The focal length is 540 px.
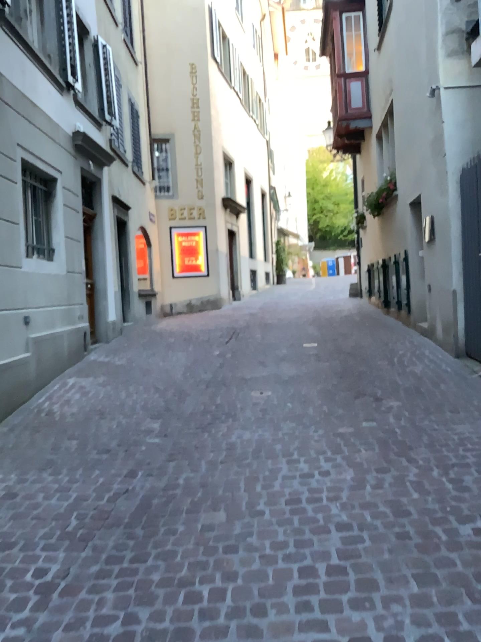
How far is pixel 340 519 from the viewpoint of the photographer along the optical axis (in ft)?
8.38

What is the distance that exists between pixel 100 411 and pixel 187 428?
1.00 m

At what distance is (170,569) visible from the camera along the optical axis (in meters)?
2.28

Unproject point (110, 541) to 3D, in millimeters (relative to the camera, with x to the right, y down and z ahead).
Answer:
(-614, 1080, 2557)

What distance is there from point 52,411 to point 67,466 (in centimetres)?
141

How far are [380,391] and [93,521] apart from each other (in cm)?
291

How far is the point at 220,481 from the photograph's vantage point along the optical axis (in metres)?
3.16

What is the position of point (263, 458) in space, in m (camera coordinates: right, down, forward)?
(0.15, 0.93, 3.45)

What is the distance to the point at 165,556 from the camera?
7.82 ft

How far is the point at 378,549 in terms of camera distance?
2.27 meters

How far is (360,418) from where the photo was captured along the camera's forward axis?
408 centimetres

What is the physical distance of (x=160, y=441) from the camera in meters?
3.97

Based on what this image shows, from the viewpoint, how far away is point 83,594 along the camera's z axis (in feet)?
7.11

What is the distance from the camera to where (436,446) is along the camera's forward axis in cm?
338

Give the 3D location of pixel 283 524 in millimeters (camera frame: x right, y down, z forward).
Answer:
(208, 998, 2559)

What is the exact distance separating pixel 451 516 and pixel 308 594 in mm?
866
